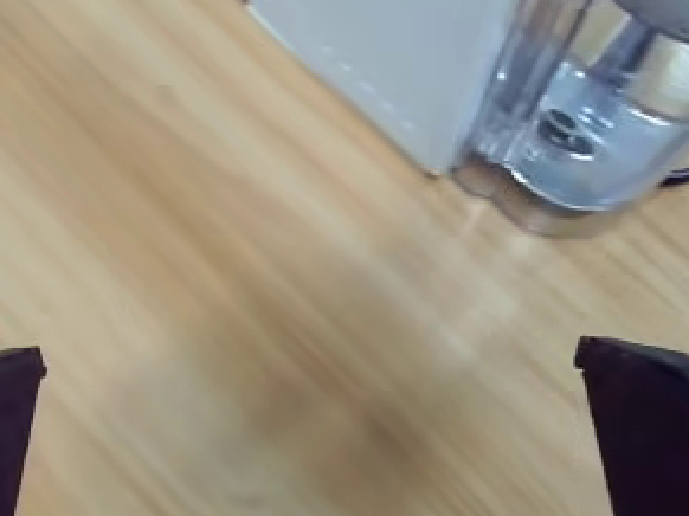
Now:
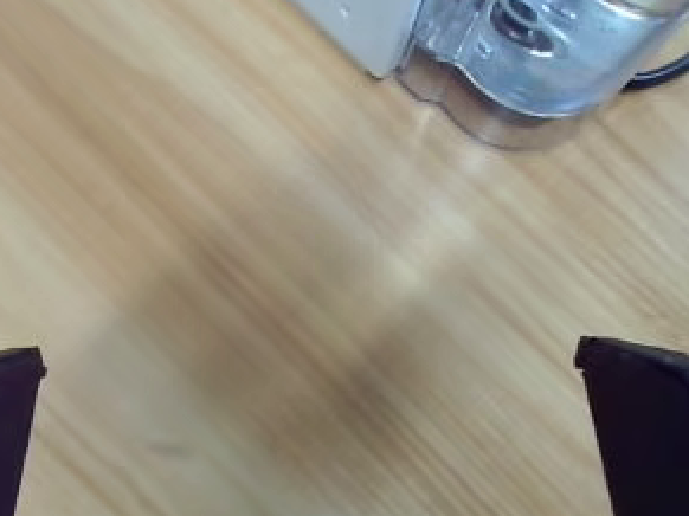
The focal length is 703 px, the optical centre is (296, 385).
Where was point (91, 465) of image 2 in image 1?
[174, 511]
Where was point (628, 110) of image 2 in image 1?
[665, 202]
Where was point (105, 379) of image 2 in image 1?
[189, 435]
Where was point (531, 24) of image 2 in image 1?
[571, 132]
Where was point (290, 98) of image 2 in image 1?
[357, 193]
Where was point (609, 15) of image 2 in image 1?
[642, 123]
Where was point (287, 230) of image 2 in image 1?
[353, 306]
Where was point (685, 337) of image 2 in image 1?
out of view
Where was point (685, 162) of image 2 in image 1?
out of view
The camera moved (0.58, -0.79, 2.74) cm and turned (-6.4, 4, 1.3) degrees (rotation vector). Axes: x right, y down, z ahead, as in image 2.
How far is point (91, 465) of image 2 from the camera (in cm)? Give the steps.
In image 1: (174, 511)
Lens distortion: small
With the camera's turn undone = (174, 511) rotated by (6.4, -4, -1.3) degrees = (127, 436)
Parallax in x = 127 - 91 = 36 px
Pixels from centre = 127 - 296 = -169 px
Depth = (focal length * move right - pixels from centre * move ahead) / parallax = (703 * 0.58 - (-169) * 2.74) / 36 = (407.74 - (-463.06)) / 36 = 870.8 / 36 = 24.2 cm
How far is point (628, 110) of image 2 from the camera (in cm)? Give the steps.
In image 1: (665, 202)
Lens distortion: small
With the camera's turn undone = (665, 202) rotated by (6.4, -4, -1.3) degrees = (611, 115)
Parallax in x = 611 - 628 = -17 px
Pixels from centre = 611 - 296 = 315 px
Depth = (focal length * move right - pixels from centre * move ahead) / parallax = (703 * 0.58 - 315 * 2.74) / (-17) = (407.74 - 863.1) / (-17) = -455.36 / (-17) = 26.8 cm
